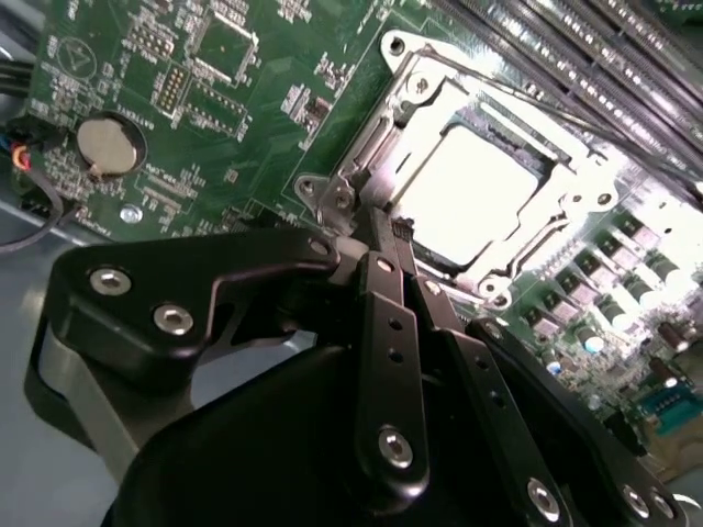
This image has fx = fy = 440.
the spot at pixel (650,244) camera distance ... 0.163 m
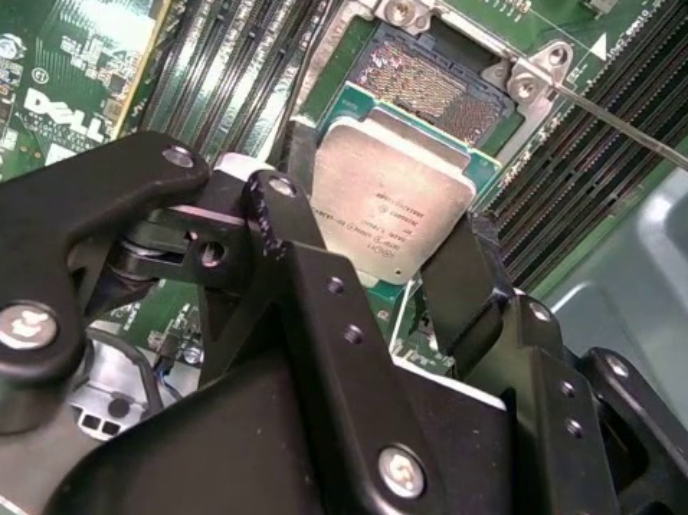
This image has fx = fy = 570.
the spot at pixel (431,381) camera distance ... 0.092 m
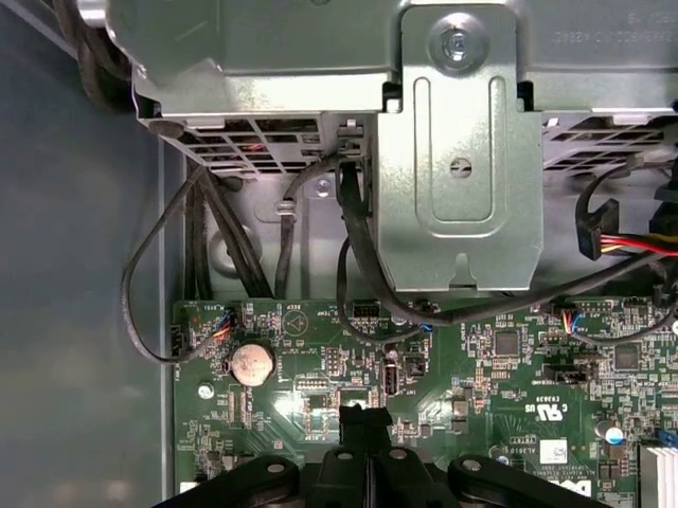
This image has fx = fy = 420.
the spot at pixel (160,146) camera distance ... 0.196 m
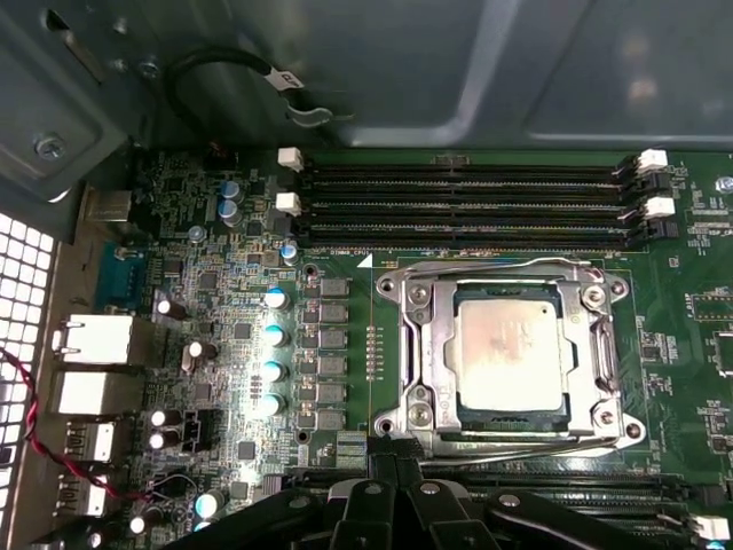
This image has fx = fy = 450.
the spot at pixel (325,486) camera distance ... 0.165 m
